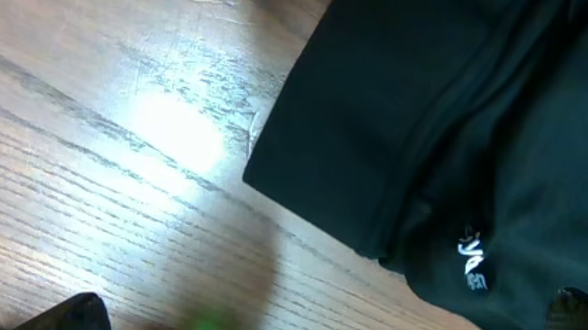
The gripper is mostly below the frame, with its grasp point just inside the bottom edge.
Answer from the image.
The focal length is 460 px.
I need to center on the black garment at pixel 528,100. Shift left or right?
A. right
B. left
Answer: A
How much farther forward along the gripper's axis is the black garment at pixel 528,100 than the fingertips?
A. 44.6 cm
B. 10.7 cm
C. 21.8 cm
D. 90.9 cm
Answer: B
